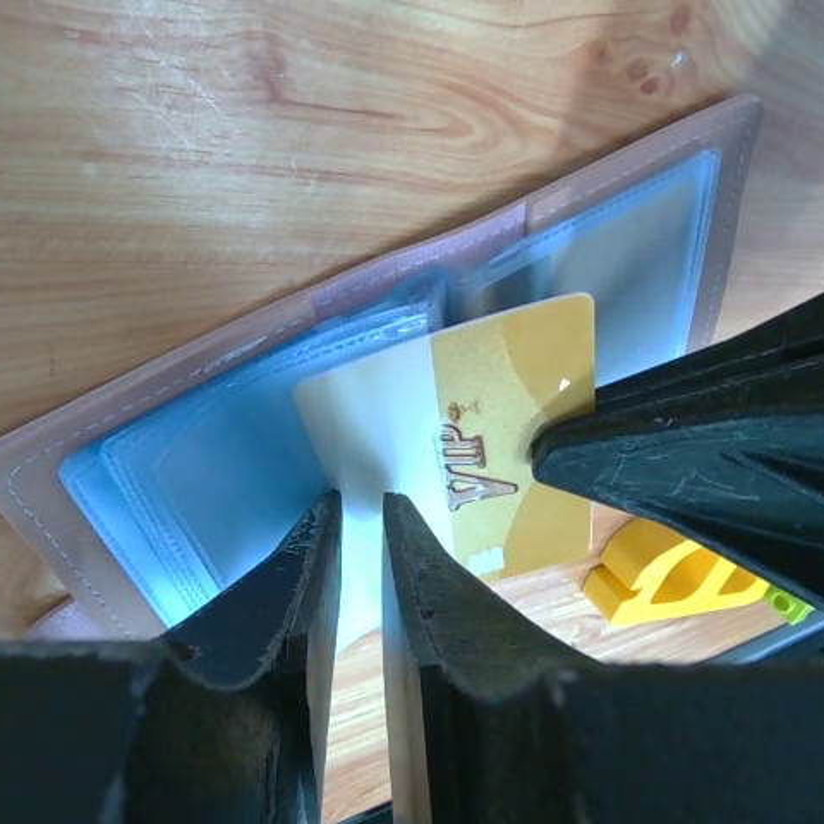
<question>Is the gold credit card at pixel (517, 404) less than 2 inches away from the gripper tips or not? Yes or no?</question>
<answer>yes</answer>
